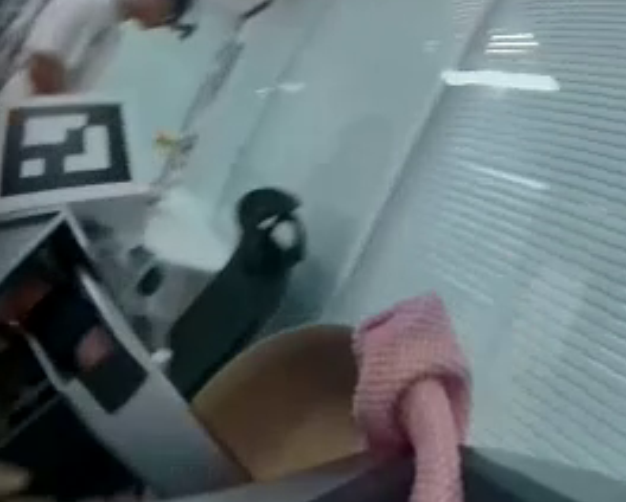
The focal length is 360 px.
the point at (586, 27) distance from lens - 475 millimetres.
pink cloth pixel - (428, 498)
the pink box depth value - No pink box in view.
